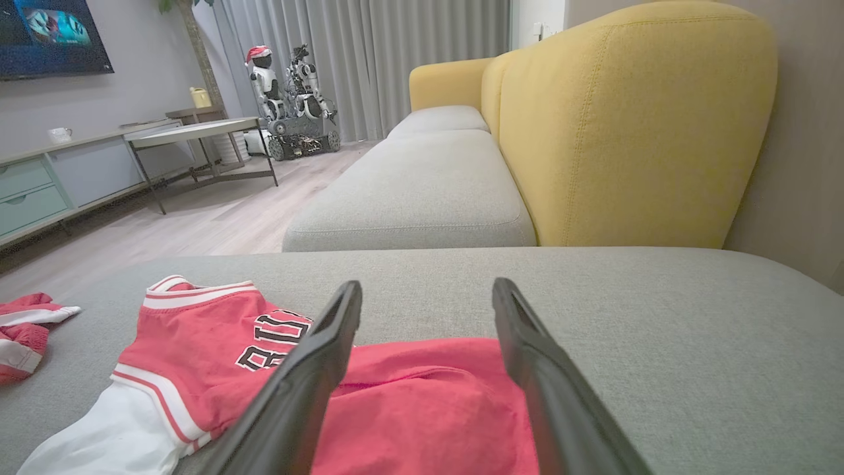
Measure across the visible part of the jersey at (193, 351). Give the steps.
Actual size ≈ 13.9 cm
Edges: (154, 401), (250, 282)
Size in pixels = √((250 − 154)² + (401 − 282)²) = 153 px
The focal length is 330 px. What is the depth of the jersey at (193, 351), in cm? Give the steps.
Distance from the camera = focal length × actual size ÷ size in pixels = 330 × 13.9 ÷ 153 = 30.0 cm
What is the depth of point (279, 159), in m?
3.167
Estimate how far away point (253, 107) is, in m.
3.664
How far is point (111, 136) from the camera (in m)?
1.917
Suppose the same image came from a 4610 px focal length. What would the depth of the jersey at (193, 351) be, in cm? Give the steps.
Distance from the camera = focal length × actual size ÷ size in pixels = 4610 × 13.9 ÷ 153 = 418.8 cm
